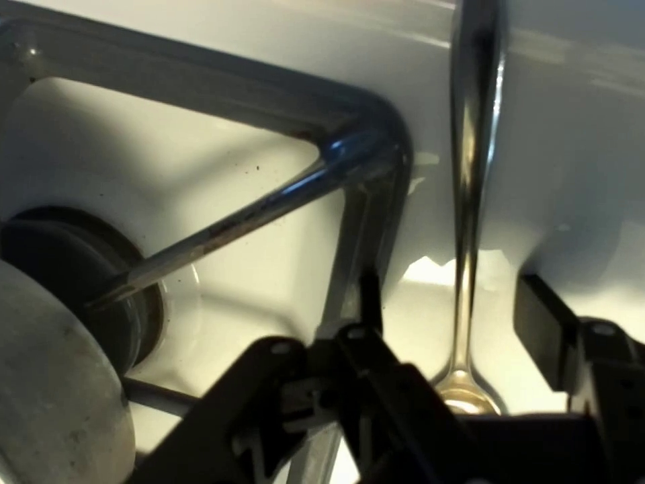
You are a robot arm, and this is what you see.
Depth estimate for the metal pot at pixel <23, 363>, please. ~15.0 cm
Find the distance between the burner grate at pixel <198, 74> and the camera. ~16.3 cm
Distance of the spot at pixel <529, 383> from the lens? ~18.1 cm
Is the spot at pixel <168, 87> further back in the scene than the spot at pixel <199, 413>? yep
